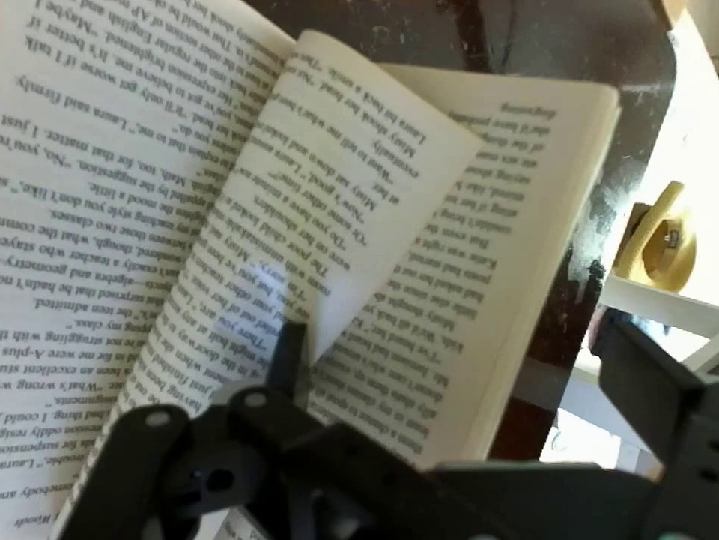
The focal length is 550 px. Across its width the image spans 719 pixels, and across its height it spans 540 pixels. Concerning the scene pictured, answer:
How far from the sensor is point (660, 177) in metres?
1.395

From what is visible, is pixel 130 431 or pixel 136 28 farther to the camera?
pixel 136 28

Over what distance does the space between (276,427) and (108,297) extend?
11.2cm

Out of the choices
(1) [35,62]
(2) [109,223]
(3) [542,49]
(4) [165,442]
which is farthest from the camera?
(3) [542,49]

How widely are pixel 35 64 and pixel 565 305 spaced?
375mm

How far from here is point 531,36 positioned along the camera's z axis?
12.49 inches

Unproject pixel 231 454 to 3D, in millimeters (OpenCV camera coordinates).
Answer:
(-26, 38, 111)

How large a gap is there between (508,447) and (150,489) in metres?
0.375

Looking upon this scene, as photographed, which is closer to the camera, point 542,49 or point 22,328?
point 22,328

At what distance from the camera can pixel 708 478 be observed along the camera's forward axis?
0.277ft

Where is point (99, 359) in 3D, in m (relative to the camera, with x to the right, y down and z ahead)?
(-0.091, 0.031, 0.192)

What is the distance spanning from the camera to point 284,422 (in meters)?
0.106

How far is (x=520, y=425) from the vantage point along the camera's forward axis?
1.385 feet

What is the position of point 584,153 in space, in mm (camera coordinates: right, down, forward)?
(60, -31, 146)

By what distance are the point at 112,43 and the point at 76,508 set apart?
0.141m

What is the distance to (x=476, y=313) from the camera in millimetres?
150

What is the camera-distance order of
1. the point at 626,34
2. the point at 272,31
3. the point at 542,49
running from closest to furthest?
1. the point at 272,31
2. the point at 542,49
3. the point at 626,34

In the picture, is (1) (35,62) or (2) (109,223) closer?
(1) (35,62)

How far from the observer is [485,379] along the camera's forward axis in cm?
14.6

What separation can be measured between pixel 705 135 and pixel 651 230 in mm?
548

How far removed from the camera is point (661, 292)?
818mm

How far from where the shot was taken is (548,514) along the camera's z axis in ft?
0.278

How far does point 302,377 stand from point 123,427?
0.046 meters
